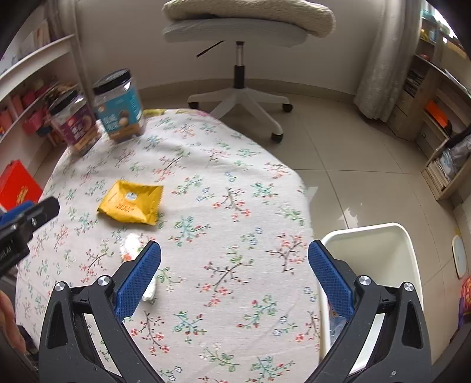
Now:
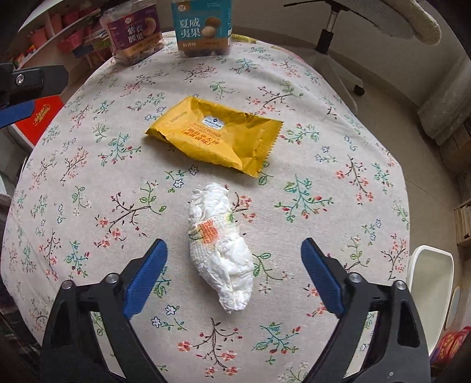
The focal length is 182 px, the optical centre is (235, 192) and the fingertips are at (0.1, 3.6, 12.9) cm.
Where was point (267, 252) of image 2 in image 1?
[167, 267]
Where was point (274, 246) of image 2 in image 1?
[171, 262]
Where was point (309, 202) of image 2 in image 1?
[191, 231]
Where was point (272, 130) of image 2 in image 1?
[158, 193]
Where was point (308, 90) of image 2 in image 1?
[199, 145]
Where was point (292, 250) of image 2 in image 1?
[182, 263]
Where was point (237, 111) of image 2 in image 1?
[142, 185]
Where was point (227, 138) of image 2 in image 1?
[139, 205]
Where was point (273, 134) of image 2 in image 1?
[159, 196]
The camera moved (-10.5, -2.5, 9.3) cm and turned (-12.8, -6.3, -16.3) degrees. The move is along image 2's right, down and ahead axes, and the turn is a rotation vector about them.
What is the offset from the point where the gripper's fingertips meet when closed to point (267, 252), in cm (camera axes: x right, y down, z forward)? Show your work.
Match in image 1: (167, 267)
Lens distortion: too large to triangulate
Depth ≈ 13.8 cm
Right of the camera ≈ 2.6 cm
Down from the camera ≈ 4.8 cm
From the fingertips = (right, down, depth) − fingertips = (2.6, 4.8, 13.8) − (0.1, 3.6, 12.9) = (2.5, 1.2, 0.9) cm
Is that point where the fingertips would close? maybe
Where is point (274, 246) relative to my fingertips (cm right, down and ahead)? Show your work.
Match in image 1: (171, 262)
Lens distortion: too large to triangulate
Depth ≈ 14.0 cm
Right of the camera ≈ 3.1 cm
Down from the camera ≈ 4.3 cm
From the fingertips = (right, down, depth) − fingertips = (3.1, 4.3, 14.0) − (0.1, 3.6, 12.9) = (3.0, 0.7, 1.1) cm
Is that point where the fingertips would close? maybe
